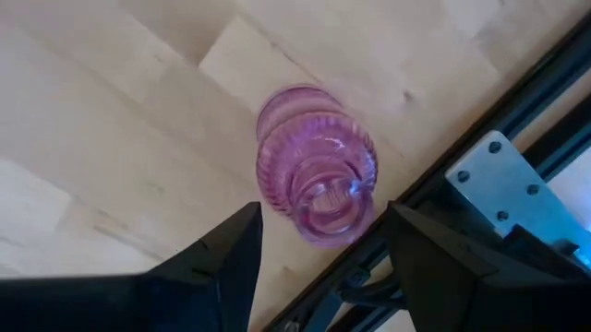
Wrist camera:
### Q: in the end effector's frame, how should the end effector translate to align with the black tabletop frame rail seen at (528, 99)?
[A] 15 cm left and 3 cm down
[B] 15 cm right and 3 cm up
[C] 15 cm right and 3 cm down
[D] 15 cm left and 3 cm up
[B] 15 cm right and 3 cm up

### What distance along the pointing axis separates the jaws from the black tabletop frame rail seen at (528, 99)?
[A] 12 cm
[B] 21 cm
[A] 12 cm

